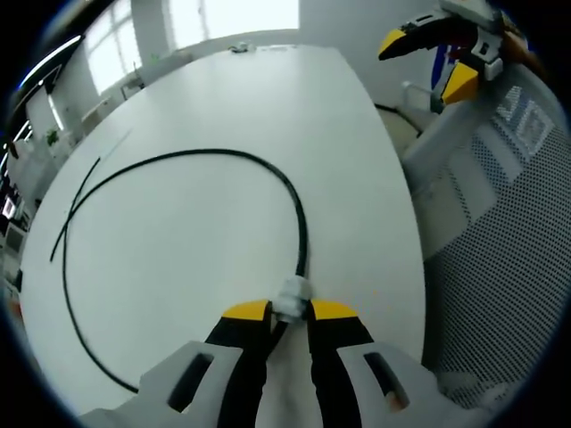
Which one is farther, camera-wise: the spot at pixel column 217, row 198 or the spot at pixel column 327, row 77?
Farther: the spot at pixel column 327, row 77

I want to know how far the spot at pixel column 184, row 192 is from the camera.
It's about 194 mm away.

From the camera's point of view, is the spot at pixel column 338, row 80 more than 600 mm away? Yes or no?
no

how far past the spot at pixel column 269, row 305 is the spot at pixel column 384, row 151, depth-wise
Roughly 120 mm farther from the camera.

